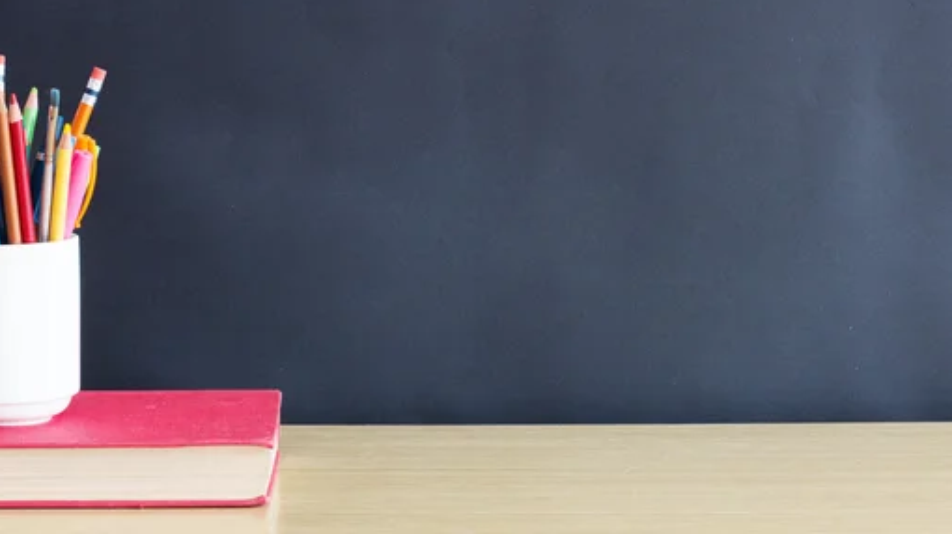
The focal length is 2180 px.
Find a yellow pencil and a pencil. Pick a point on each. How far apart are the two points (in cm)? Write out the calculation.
Yellow pencil: at (60, 185), depth ≈ 116.2 cm
Pencil: at (6, 167), depth ≈ 114.8 cm
Offset in the image plane ≈ 2.8 cm
Depth offset = 116.2 − 114.8 = 1.4 cm
Distance = √(offset in the image plane² + depth offset²) = √(2.8² + 1.4²) = 3.1 cm
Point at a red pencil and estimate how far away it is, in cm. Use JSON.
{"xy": [21, 172], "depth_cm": 115.3}
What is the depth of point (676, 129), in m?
1.316
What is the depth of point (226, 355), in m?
1.319
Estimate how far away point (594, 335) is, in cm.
132.3
